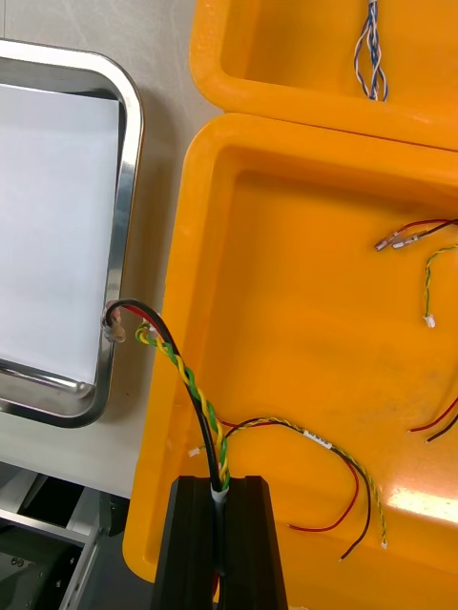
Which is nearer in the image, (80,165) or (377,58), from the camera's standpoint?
(377,58)

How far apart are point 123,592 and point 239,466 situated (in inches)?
19.33

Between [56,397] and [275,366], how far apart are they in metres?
0.172

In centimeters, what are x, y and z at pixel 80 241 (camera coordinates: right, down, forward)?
(-10.4, -4.7, 27.8)

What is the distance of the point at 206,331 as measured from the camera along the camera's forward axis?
0.920ft

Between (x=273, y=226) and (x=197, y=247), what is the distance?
7.7 cm

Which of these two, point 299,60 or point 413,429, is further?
point 413,429

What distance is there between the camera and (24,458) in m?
0.340

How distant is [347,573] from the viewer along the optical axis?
28.1cm

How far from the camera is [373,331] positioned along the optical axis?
26.2 centimetres

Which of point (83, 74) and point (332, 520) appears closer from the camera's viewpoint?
point (83, 74)

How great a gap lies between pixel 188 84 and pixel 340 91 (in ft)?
0.320

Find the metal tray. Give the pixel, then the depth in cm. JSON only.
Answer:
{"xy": [133, 123], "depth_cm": 22.6}

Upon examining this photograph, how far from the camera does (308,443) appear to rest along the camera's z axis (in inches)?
11.34

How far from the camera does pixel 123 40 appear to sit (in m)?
0.247

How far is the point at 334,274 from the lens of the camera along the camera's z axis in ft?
0.845

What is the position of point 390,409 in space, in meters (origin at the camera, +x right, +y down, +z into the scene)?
(0.123, 0.076, 0.272)

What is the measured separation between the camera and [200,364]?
0.286m
